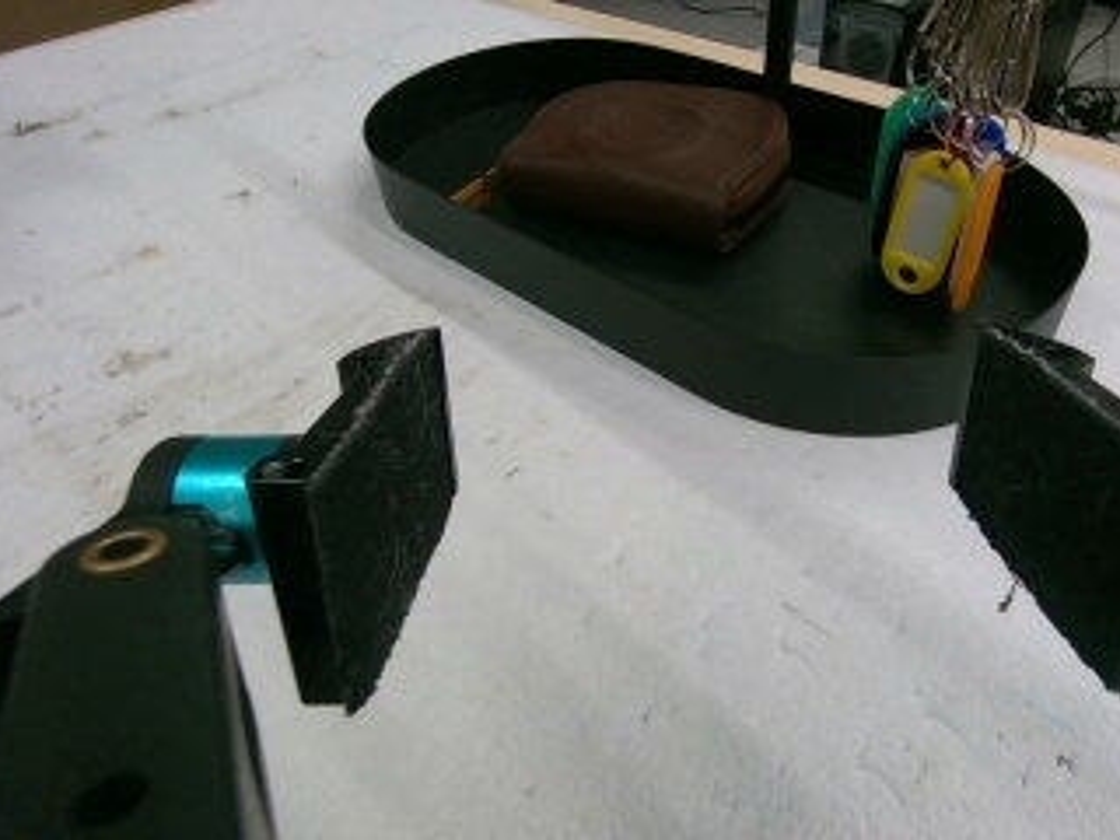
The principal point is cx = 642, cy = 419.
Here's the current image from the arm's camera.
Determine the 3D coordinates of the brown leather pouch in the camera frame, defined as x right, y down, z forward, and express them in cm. (0.4, -9.8, 28.7)
